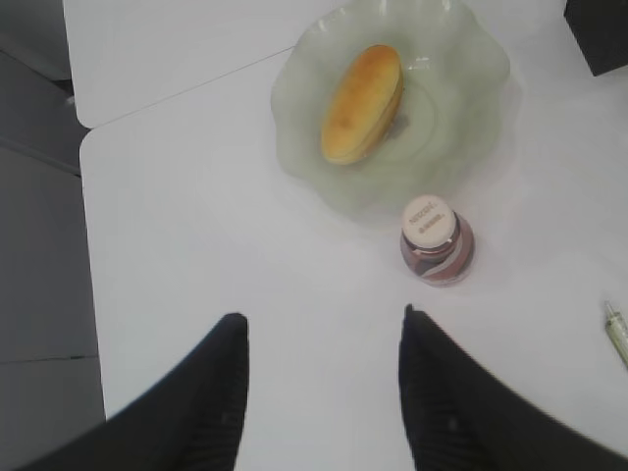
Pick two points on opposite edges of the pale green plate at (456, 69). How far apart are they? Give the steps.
Real size ≈ 20.8 cm
Edges: (272, 107), (497, 107)
Apparent size = 497 - 272 = 225 px
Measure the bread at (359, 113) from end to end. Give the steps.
Real size ≈ 11.9 cm
Edges: (335, 163), (393, 48)
Apparent size = √((393 - 335)² + (163 - 48)²) = 129 px
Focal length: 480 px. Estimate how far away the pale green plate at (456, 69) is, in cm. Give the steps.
Distance = focal length × real size / apparent size = 480 × 20.8 / 225 = 44.4 cm
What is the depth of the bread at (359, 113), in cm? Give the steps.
Distance = focal length × real size / apparent size = 480 × 11.9 / 129 = 44.3 cm
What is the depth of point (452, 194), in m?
0.459
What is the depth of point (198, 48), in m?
0.588
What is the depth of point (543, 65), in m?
0.459
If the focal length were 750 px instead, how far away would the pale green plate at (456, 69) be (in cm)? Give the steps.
Distance = focal length × real size / apparent size = 750 × 20.8 / 225 = 69.3 cm
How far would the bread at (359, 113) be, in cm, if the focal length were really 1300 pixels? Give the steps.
Distance = focal length × real size / apparent size = 1300 × 11.9 / 129 = 119.9 cm
